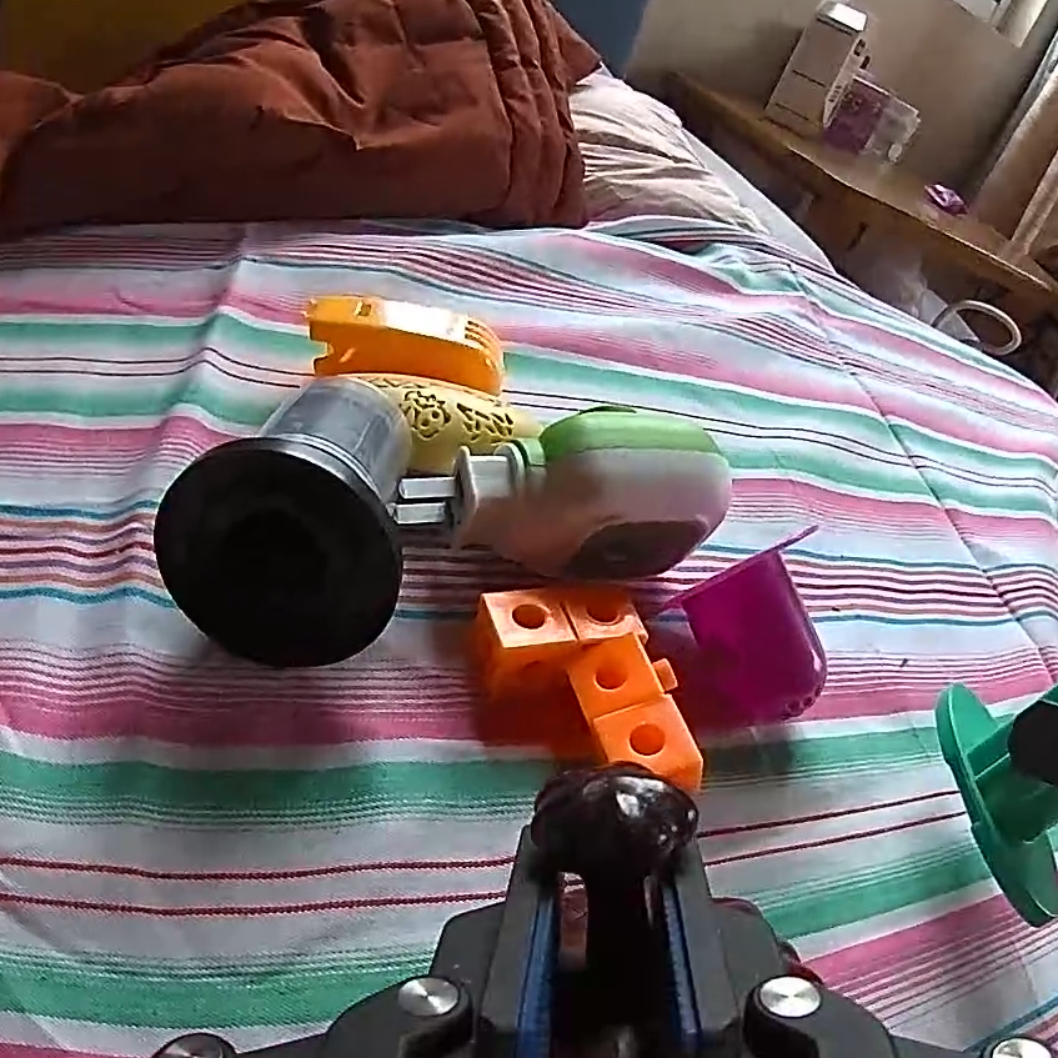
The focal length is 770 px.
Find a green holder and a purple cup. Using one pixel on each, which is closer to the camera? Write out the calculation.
Green holder: at (999, 808), depth ≈ 17.5 cm
Purple cup: at (750, 633), depth ≈ 20.1 cm
Depths: 17.5 < 20.1
Closer: green holder
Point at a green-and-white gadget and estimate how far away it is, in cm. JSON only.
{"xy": [612, 496], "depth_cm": 19.3}
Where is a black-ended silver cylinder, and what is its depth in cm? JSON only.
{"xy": [275, 546], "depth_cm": 15.5}
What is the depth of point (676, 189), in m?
0.473
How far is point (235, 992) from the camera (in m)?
0.123
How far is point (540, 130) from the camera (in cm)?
36.7
